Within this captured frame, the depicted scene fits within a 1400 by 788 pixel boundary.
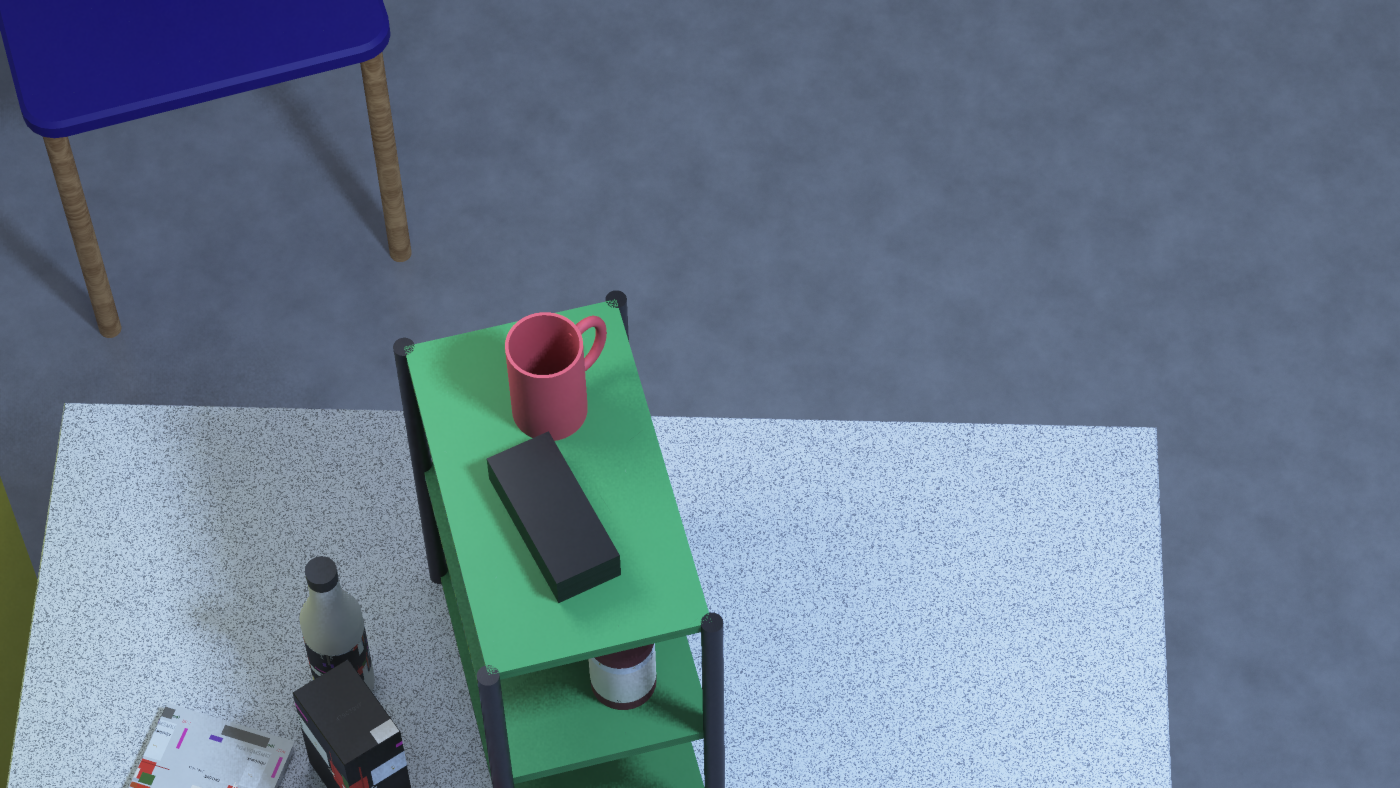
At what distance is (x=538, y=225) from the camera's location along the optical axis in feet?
14.772

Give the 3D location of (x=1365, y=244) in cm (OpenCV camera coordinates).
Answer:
(85.2, -19.1, 447.3)

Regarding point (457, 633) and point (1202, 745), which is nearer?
point (457, 633)

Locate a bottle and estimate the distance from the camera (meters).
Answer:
[333, 623], 3.328 meters

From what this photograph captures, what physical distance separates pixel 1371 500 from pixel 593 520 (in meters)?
1.543

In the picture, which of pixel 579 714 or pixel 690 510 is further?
pixel 690 510

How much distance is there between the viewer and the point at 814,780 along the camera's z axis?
341.5cm

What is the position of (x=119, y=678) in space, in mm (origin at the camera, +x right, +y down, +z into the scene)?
(-578, 283, 3482)

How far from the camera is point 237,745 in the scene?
3.424 m

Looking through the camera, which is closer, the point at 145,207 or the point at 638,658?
the point at 638,658

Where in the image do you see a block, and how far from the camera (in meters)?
(554,517), 3.034 meters

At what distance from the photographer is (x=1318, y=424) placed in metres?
4.333

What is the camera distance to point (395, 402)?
4365 millimetres

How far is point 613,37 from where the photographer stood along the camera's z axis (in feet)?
15.288

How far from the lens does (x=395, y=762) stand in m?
3.321

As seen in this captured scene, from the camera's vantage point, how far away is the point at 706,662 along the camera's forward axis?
3.065 meters

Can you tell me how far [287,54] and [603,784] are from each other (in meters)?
1.099

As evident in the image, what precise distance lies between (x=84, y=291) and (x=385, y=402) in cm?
42.7

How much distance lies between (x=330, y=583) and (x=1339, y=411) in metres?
1.568
